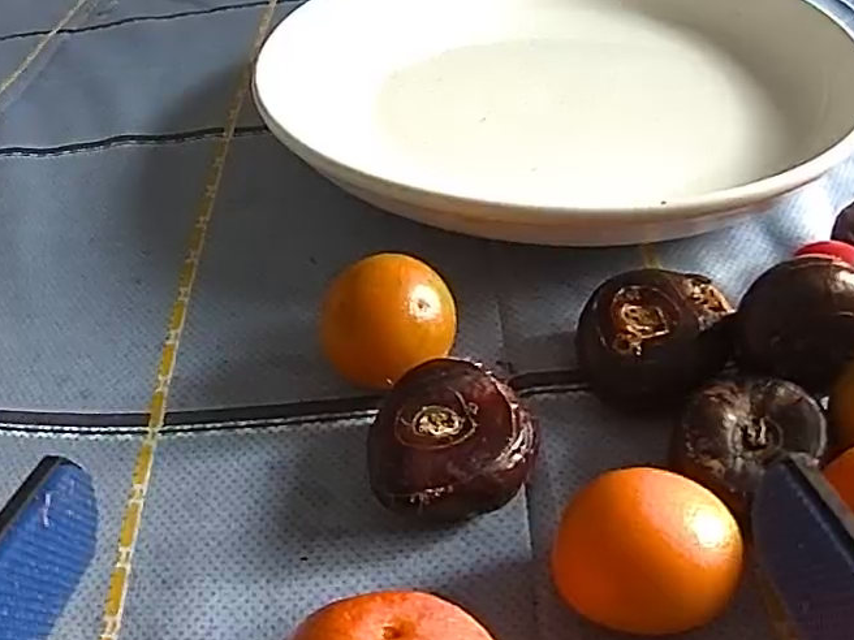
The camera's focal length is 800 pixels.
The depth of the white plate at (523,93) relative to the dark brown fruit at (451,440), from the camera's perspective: farther.
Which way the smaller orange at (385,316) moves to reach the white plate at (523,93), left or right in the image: right.
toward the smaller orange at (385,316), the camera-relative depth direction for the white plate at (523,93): closer
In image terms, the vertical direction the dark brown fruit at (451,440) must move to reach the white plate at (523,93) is up.
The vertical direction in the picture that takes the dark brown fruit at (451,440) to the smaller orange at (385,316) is up.
